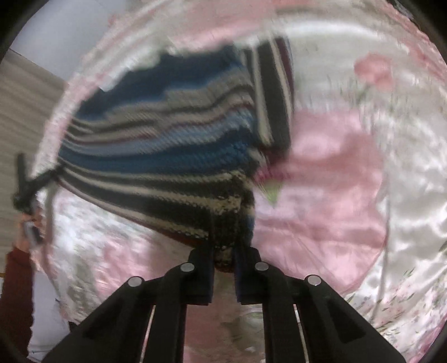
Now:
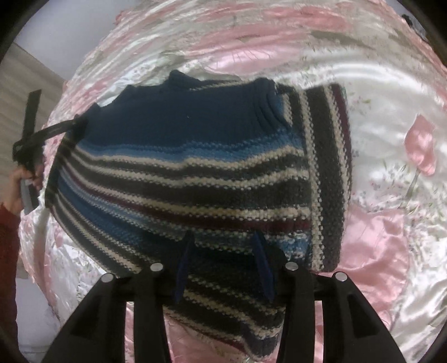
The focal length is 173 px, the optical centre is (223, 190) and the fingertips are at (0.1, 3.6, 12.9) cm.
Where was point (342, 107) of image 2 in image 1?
[284, 51]
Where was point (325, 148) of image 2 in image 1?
[270, 79]
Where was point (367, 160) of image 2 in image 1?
[318, 81]
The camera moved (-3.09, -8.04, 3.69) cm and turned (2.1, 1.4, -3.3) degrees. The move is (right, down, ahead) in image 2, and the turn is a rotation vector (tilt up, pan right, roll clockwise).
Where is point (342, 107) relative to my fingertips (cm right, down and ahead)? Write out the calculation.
Same point in image 1: (284, 51)
Lens distortion: too large to triangulate
Estimated depth ≈ 11.5 cm
Right of the camera ≈ 10.8 cm
Down from the camera ≈ -7.5 cm
From the fingertips = (right, down, depth) - fingertips = (10.8, -7.5, 11.5) - (0.1, 3.6, 12.9) = (10.7, -11.1, -1.4) cm
Would closing now pinch that exact spot? no
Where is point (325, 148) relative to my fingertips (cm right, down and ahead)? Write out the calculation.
Same point in image 1: (270, 79)
Lens distortion: too large to triangulate
Estimated depth ≈ 12.0 cm
Right of the camera ≈ 8.4 cm
Down from the camera ≈ -3.4 cm
From the fingertips = (right, down, depth) - fingertips = (8.4, -3.4, 12.0) - (0.1, 3.6, 12.9) = (8.3, -7.0, -0.9) cm
Would closing now pinch that exact spot? no
